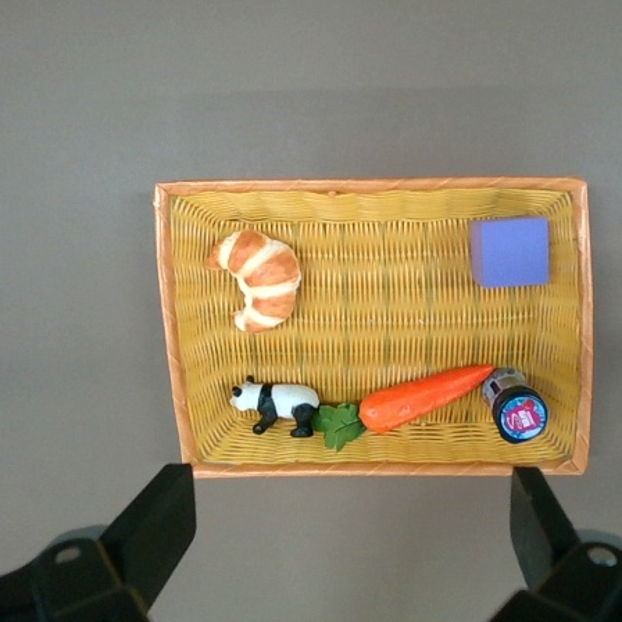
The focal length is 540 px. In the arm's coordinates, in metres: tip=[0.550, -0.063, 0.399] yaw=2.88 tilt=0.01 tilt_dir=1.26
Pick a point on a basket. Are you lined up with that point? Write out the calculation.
Basket: pixel (392, 310)
Spot straight below the gripper: (377, 317)
Gap right in the image ≈ 0.016 m
Gap up in the image ≈ 0.006 m
Image right, in the arm's axes = (cos(yaw), sin(yaw)) = (cos(2.88), sin(2.88)) = (-0.966, 0.259)
Image up, in the arm's axes = (-sin(yaw), cos(yaw)) = (-0.259, -0.966)
Move = gap right × image right + gap up × image up = 0.016 × (-0.966, 0.259) + 0.006 × (-0.259, -0.966) = (-0.017, -0.002) m
New position = tip + move = (0.550, -0.063) + (-0.017, -0.002) = (0.533, -0.065) m
Length of the move = √((-0.017)² + (-0.002)²) = 0.017 m
Lined up (within 0.02 m)? 0.017 < 0.02, so yes
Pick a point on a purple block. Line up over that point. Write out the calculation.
Purple block: pixel (510, 247)
Spot straight below the gripper: (377, 317)
Gap right in the image ≈ 0.123 m
Gap up in the image ≈ 0.070 m
Image right, in the arm's axes = (cos(yaw), sin(yaw)) = (cos(2.88), sin(2.88)) = (-0.966, 0.259)
Image up, in the arm's axes = (-sin(yaw), cos(yaw)) = (-0.259, -0.966)
Move = gap right × image right + gap up × image up = 0.123 × (-0.966, 0.259) + 0.070 × (-0.259, -0.966) = (-0.137, -0.036) m
New position = tip + move = (0.550, -0.063) + (-0.137, -0.036) = (0.413, -0.099) m
Length of the move = √((-0.137)² + (-0.036)²) = 0.142 m
Lined up before moving (within 0.02 m)? 0.142 ≥ 0.02, so no
